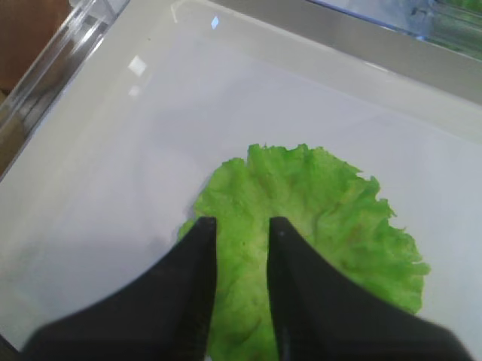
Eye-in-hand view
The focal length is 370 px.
Teleop check — nudging the hand 4 cm forward, would it still be short of the lettuce at (315, 217)? True or false? Answer: true
Left/right offset of the lettuce at (315, 217) with respect to the end effector? Reply in plain English. Answer: Close to 4.1 cm to the right.
